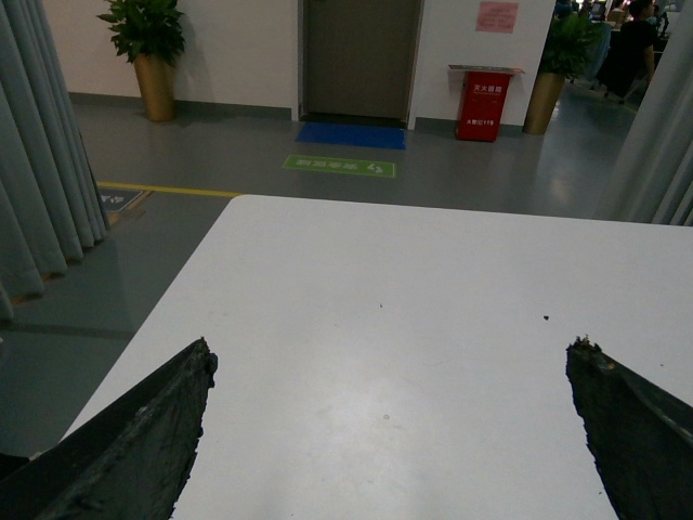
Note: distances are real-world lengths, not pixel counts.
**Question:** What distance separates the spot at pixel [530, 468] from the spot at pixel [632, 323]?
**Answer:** Close to 0.274 meters.

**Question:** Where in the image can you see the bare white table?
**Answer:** [412, 282]

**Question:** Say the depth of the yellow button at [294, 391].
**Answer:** I'd need a view that shows the yellow button, and this one doesn't.

